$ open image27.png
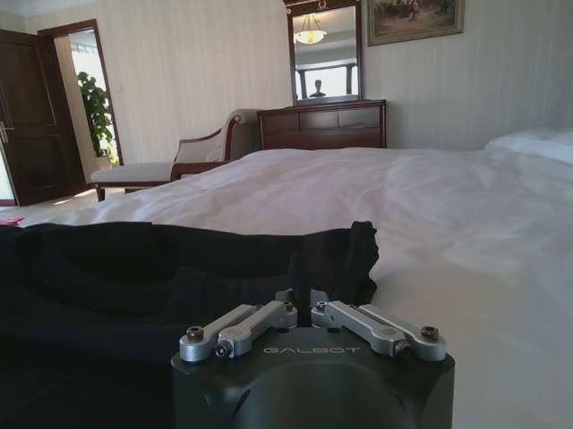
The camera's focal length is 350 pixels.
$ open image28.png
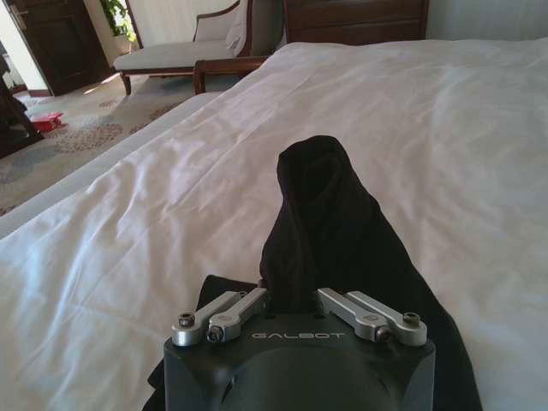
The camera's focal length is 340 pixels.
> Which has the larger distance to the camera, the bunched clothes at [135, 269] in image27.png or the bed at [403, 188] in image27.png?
The bed.
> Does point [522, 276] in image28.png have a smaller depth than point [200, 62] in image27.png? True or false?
True.
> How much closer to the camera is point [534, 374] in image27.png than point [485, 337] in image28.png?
0.11 metres.
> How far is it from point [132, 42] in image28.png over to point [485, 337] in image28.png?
5.50 metres.
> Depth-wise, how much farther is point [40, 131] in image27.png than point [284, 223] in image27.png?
3.74 metres.
